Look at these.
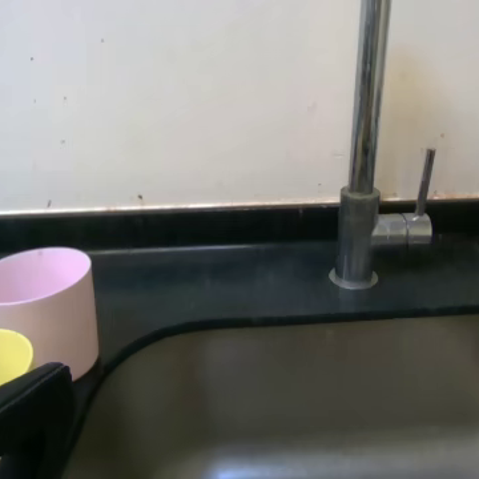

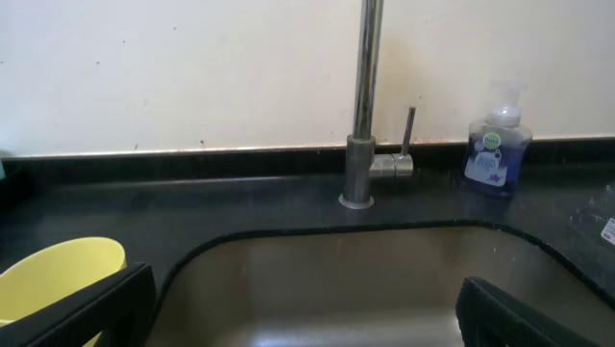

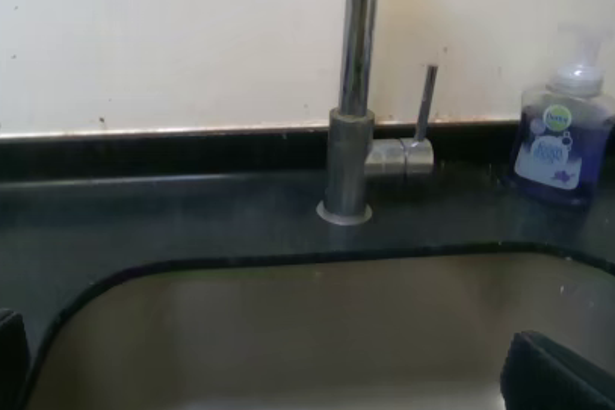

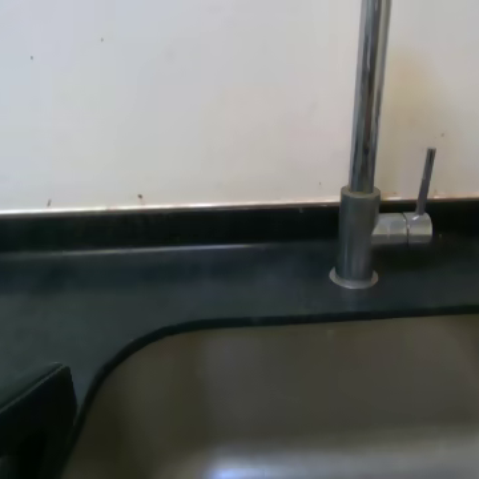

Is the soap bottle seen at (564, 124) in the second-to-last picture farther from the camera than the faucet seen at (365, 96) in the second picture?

yes

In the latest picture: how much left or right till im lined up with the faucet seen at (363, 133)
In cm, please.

right 6.2

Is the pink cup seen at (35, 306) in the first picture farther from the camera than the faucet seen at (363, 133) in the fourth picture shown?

no

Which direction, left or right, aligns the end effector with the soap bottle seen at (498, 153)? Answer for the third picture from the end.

right

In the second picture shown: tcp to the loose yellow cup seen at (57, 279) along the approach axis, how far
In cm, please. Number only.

9.1

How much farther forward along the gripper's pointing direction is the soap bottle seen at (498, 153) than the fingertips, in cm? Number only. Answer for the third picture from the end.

34.5

